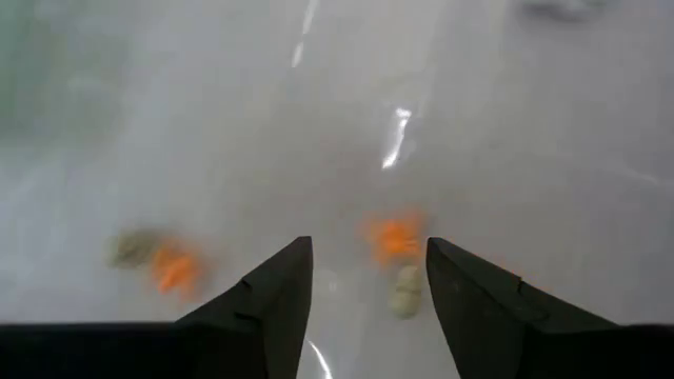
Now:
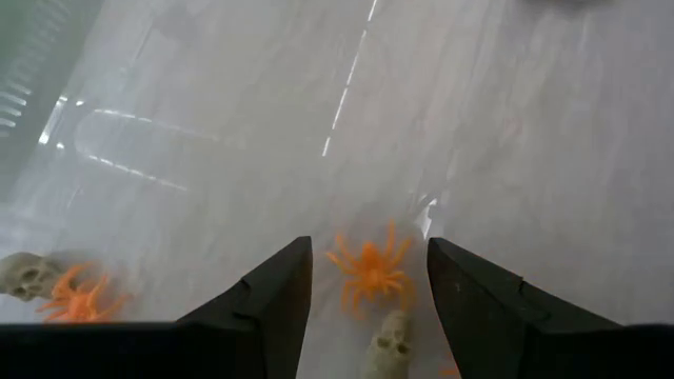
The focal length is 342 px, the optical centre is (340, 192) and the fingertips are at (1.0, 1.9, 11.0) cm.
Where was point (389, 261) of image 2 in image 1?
[406, 232]
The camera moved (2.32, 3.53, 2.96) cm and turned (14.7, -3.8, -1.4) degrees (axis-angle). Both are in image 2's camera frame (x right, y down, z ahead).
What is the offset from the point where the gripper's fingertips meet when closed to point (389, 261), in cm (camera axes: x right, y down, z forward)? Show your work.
Match in image 1: (406, 232)
Lens distortion: small
Without the rotation = (406, 232) rotated by (-14.7, 3.8, 1.4) degrees = (433, 329)
Parallax in y = 329 - 261 = 68 px
Pixels from centre = 329 - 192 = 137 px
Depth = (focal length * move down - pixels from centre * move ahead) / parallax = (342 * 3.53 - 137 * 2.96) / 68 = (1207.26 - 405.52) / 68 = 801.74 / 68 = 11.8 cm
Right of the camera = (x - centre x) * depth / focal length = (389 - 340) * 11.8 / 342 = 1.7 cm
Down from the camera = (y - centre y) * depth / focal length = (261 - 192) * 11.8 / 342 = 2.4 cm
Offset = (right, down, depth) - fingertips = (1.7, 2.4, 11.8) - (1.0, 1.9, 11.0) = (0.7, 0.5, 0.8) cm
Between the fingers? maybe
